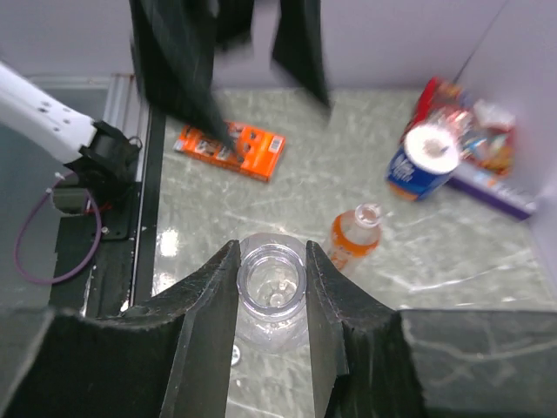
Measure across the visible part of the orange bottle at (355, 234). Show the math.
Actual span ≈ 6.2 cm
Edges: (336, 217), (372, 251)
Span in pixels = √((372 - 336)² + (251 - 217)²) = 50 px
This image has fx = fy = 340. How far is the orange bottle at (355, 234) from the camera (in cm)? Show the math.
Depth = focal length × actual span / span in pixels = 340 × 6.2 / 50 = 42.2 cm
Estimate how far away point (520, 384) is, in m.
0.029
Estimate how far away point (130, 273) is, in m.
0.559
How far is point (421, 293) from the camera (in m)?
0.595
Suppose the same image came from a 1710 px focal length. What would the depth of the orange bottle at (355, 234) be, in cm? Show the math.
Depth = focal length × actual span / span in pixels = 1710 × 6.2 / 50 = 212.0 cm
